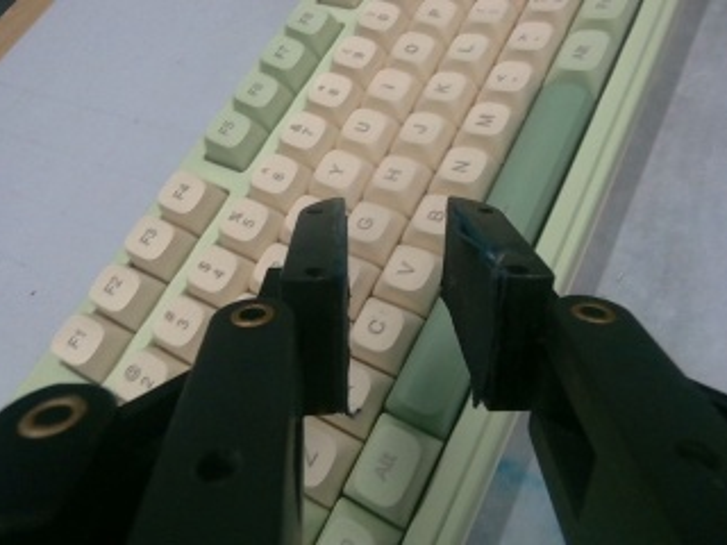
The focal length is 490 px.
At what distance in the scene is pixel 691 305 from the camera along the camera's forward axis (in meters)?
0.143

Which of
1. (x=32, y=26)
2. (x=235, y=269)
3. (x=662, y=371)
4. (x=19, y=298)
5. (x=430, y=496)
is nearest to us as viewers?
(x=662, y=371)

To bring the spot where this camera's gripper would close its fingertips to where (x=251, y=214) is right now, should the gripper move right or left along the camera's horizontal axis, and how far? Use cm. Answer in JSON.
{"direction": "left", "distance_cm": 4.2}

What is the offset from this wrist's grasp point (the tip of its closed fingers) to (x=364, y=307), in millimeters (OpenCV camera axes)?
(-6, 14, 33)

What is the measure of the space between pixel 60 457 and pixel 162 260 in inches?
4.51

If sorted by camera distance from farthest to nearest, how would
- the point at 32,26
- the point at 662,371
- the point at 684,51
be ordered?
the point at 32,26 → the point at 684,51 → the point at 662,371

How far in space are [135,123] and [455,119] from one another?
0.178m

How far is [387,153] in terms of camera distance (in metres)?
0.168

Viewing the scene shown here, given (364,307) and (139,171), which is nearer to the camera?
(364,307)

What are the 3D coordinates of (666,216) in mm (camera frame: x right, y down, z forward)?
(97, -18, 156)

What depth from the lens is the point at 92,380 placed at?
155 millimetres

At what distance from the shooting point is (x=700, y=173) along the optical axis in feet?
0.523

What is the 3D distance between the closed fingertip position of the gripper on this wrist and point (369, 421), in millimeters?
48

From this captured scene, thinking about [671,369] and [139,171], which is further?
[139,171]

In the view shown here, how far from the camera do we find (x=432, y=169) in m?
0.159

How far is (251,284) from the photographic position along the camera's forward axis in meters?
0.154

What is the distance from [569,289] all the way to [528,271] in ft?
0.250

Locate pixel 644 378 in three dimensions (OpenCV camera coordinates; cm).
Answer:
(3.7, 1.4, 6.4)

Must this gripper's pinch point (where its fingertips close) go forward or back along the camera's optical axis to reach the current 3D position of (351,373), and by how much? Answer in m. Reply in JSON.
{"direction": "forward", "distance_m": 0.024}

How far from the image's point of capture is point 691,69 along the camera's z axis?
0.584 feet

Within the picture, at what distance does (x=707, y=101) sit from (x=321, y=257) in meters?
0.164

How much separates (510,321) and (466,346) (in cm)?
1.7

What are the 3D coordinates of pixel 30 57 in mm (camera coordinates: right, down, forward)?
(-214, -138, 318)

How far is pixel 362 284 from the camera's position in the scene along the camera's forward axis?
144 millimetres

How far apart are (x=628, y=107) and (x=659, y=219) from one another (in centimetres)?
3.7

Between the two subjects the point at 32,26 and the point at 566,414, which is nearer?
the point at 566,414

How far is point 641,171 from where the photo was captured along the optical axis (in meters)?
0.166
